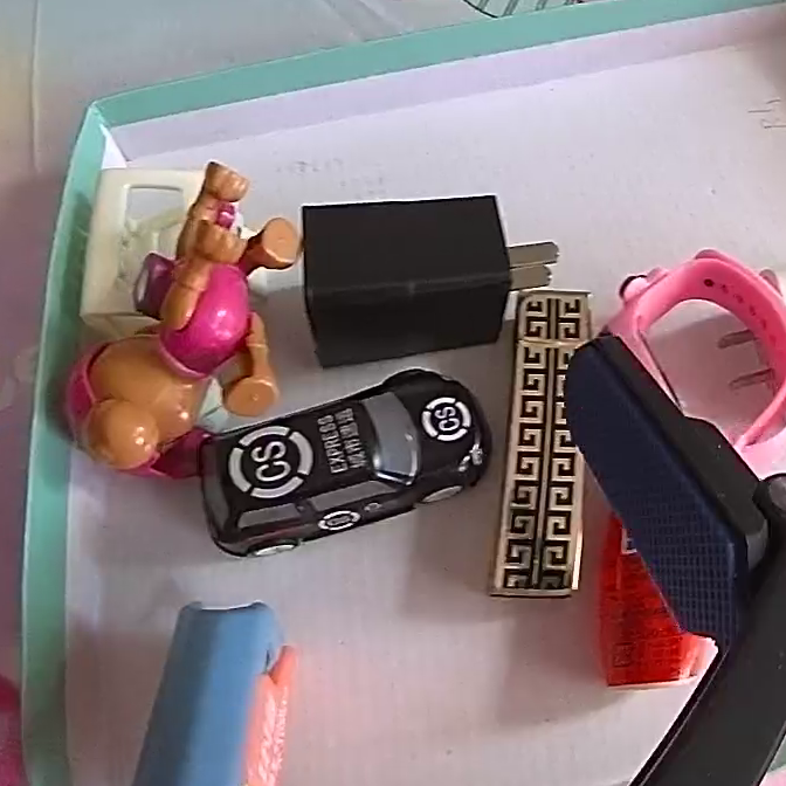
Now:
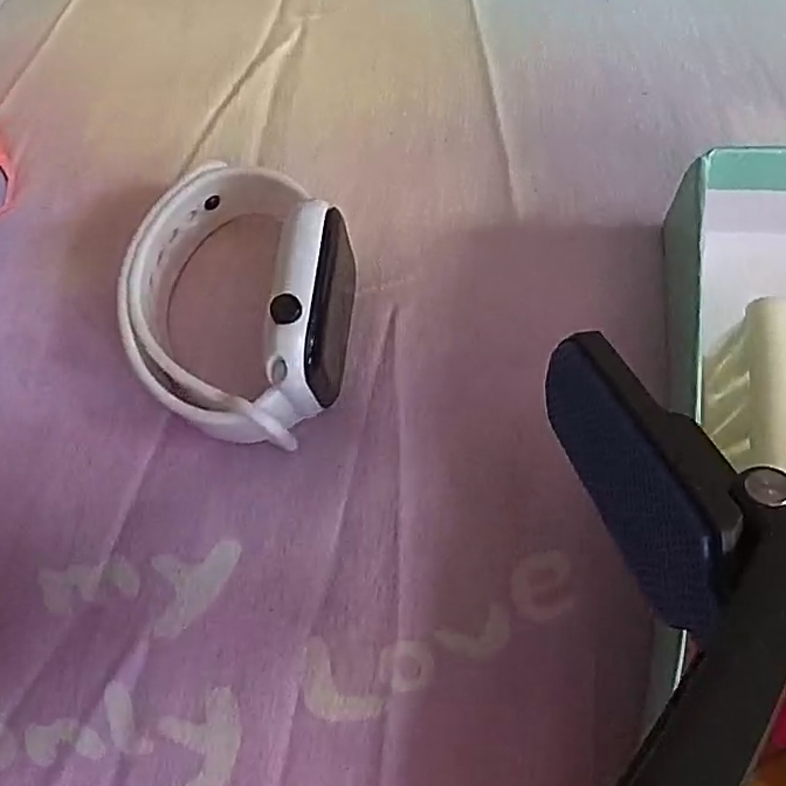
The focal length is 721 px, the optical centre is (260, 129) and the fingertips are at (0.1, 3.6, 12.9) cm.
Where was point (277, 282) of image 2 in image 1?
out of view
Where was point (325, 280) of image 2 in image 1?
out of view
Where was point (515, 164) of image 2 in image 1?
[38, 148]
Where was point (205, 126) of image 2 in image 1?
out of view
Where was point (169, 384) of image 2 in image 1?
out of view
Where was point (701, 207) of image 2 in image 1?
[98, 141]
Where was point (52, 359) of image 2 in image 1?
out of view
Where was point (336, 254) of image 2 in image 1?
out of view
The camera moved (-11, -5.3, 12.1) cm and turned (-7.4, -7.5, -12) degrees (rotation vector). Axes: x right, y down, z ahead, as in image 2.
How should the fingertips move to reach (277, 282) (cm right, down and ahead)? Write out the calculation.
Match in image 1: out of view, so can't triangulate
Depth ≈ 13.0 cm
Right of the camera = (x - centre x) × depth / focal length = (277 - 260) × 13.0 / 721 = 0.3 cm
Down from the camera = (y - centre y) × depth / focal length = (282 - 129) × 13.0 / 721 = 2.8 cm
From the fingertips = (right, down, depth) - fingertips = (0.3, 2.8, 13.0) - (0.1, 3.6, 12.9) = (0.2, -0.8, 0.1) cm
If I closed now, would that point be between the fingertips? yes
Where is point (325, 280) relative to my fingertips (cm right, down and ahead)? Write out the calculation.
Match in image 1: out of view, so can't triangulate
Depth ≈ 13.1 cm
Right of the camera = (x - centre x) × depth / focal length = (325 - 260) × 13.1 / 721 = 1.2 cm
Down from the camera = (y - centre y) × depth / focal length = (280 - 129) × 13.1 / 721 = 2.7 cm
From the fingertips = (right, down, depth) - fingertips = (1.2, 2.7, 13.1) - (0.1, 3.6, 12.9) = (1.1, -0.9, 0.2) cm
If I closed now, would that point be between the fingertips? yes
